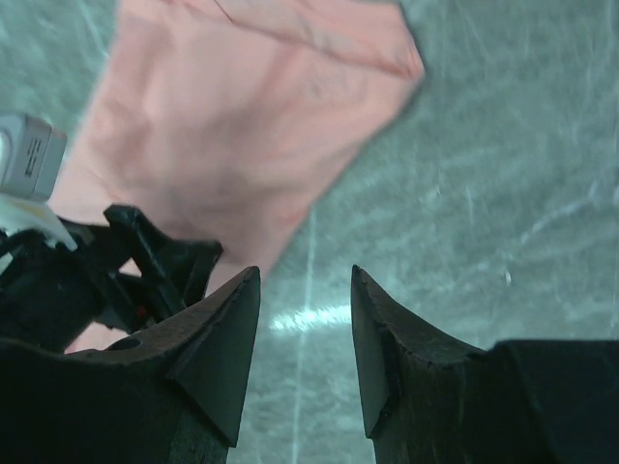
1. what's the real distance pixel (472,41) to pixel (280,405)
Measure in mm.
346 mm
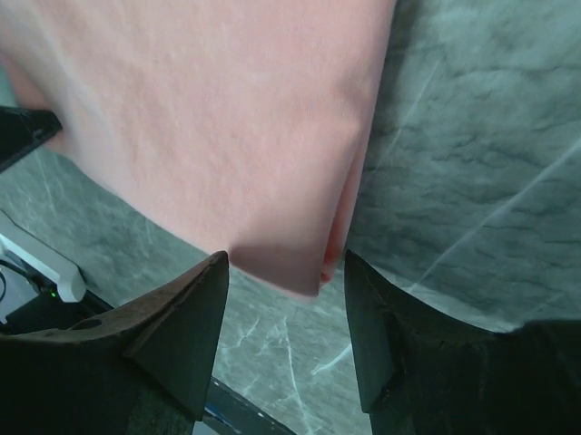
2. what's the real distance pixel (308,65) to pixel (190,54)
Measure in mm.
54 mm
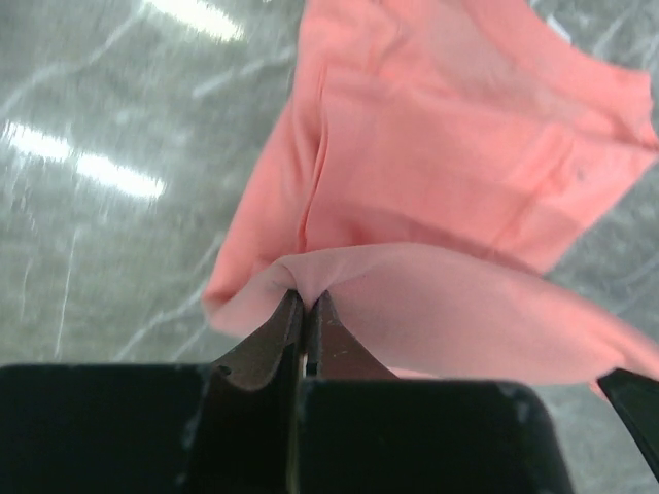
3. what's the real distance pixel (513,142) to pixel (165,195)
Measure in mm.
224 mm
